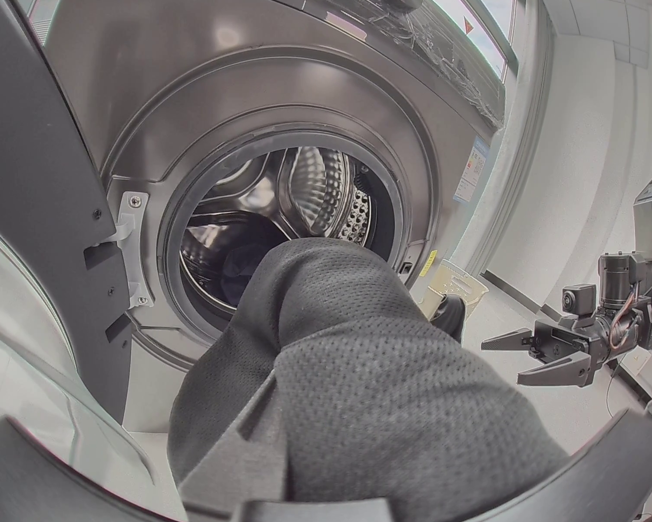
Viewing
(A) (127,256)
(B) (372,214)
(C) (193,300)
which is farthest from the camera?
(B) (372,214)

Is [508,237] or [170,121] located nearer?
[170,121]

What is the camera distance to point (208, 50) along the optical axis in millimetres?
114

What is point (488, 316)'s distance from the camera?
138.8 cm

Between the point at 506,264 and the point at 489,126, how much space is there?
2.258 metres

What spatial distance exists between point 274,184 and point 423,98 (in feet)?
1.146

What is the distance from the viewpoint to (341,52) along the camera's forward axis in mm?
155

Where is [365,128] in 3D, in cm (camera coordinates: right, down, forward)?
(4.5, -14.3, 21.9)

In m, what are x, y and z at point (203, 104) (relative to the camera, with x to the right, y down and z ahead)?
(-0.099, -0.126, 0.141)

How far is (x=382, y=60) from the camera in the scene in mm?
171

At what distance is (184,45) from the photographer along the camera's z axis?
0.341ft

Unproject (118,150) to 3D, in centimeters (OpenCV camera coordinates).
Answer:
(-16.8, -8.6, 12.6)

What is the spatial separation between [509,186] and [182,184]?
2.173 metres

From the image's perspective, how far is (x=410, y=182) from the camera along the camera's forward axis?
286 mm

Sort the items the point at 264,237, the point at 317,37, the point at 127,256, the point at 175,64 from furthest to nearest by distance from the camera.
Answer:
the point at 264,237 → the point at 127,256 → the point at 317,37 → the point at 175,64

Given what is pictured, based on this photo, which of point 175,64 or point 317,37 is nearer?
point 175,64

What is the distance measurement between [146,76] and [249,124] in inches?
3.73

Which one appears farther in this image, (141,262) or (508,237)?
(508,237)

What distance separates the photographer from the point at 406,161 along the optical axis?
0.264 m

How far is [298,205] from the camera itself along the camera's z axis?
21.22 inches

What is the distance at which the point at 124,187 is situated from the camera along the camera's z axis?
0.473 feet

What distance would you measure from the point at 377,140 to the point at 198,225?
41.9cm

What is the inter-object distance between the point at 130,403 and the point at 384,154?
21.46 inches
